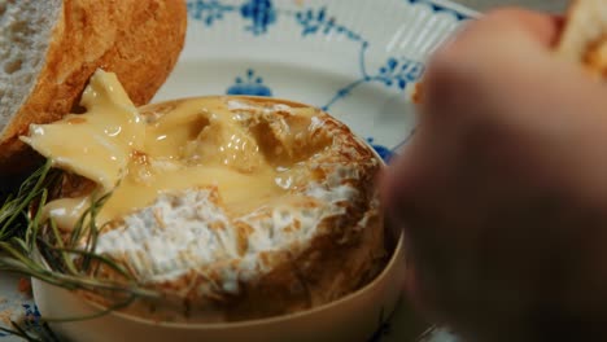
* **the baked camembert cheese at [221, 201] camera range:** 37.2 centimetres
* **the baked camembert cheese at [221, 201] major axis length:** 11.3 centimetres
